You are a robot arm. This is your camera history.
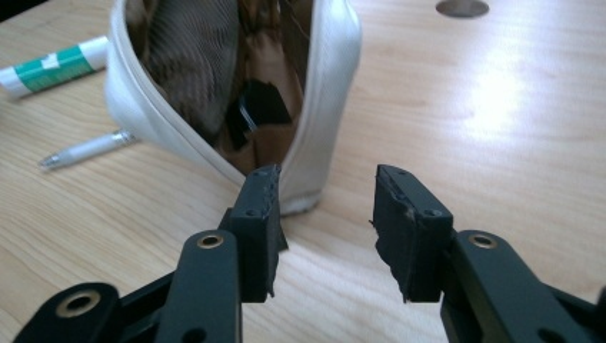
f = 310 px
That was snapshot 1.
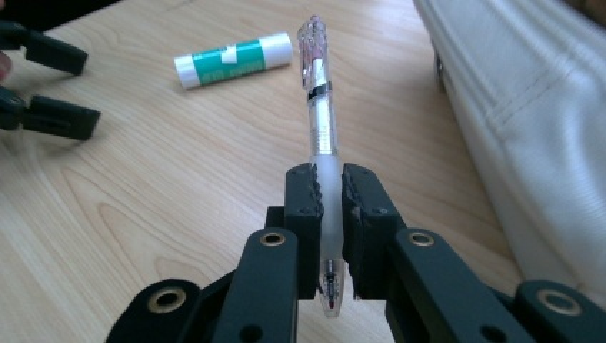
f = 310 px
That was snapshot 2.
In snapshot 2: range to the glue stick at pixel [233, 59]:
25.1 centimeters
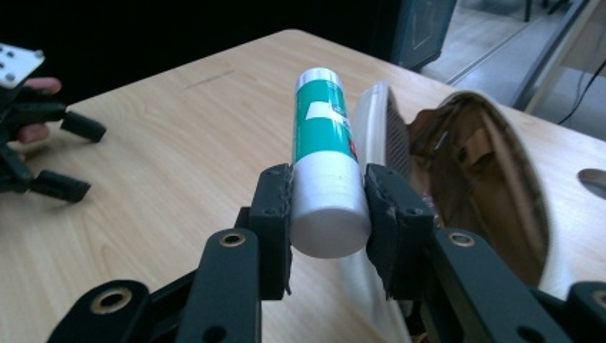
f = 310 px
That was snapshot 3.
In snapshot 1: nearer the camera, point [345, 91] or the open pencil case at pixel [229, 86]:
point [345, 91]
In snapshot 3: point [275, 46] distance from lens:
56.3 centimeters
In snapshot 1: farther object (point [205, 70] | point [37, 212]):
point [37, 212]
